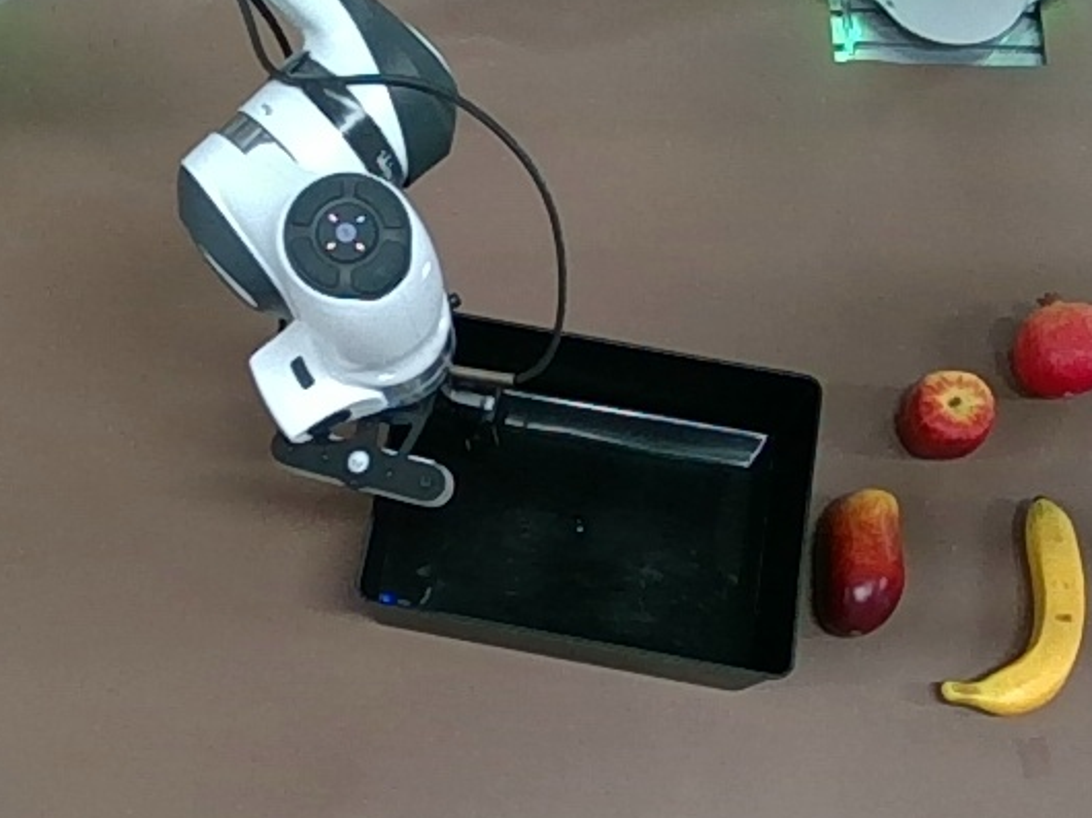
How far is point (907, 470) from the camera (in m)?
1.121
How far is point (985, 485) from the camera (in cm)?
111.8
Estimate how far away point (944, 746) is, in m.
1.046
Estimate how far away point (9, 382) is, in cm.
114.7
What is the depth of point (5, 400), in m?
1.141
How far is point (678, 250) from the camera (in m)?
1.187
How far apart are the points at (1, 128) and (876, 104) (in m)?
0.802
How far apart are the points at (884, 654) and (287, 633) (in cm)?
47.6
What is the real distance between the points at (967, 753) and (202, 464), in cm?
65.3
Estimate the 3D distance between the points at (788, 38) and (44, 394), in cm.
75.9
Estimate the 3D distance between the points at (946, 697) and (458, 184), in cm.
59.8
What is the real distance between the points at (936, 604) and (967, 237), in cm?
34.0
